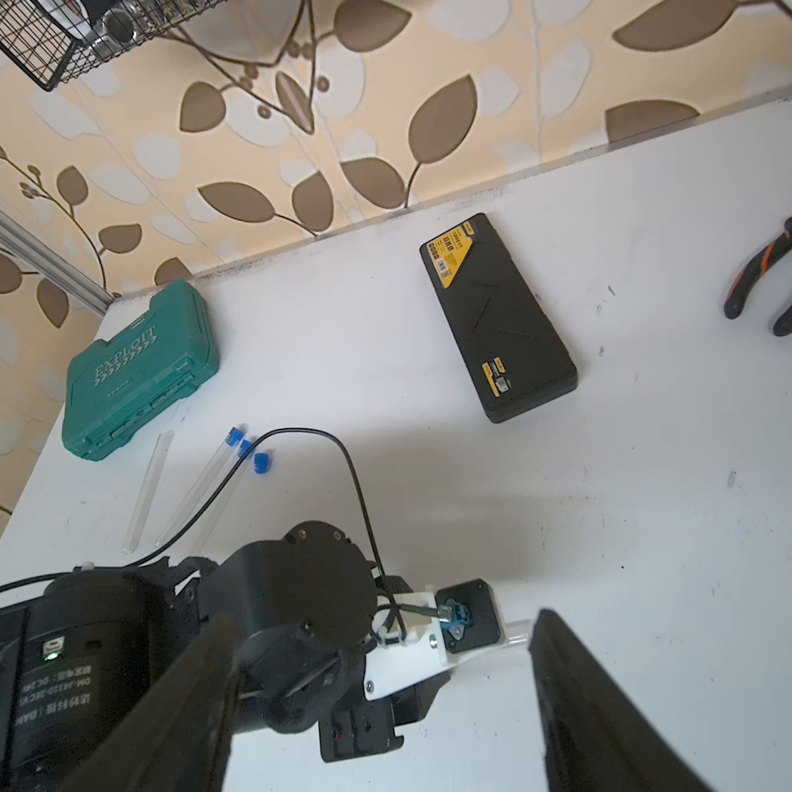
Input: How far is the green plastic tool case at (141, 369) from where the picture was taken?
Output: 0.644 m
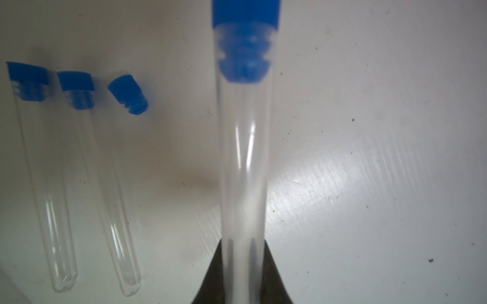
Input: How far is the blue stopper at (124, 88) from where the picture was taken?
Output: 0.105 m
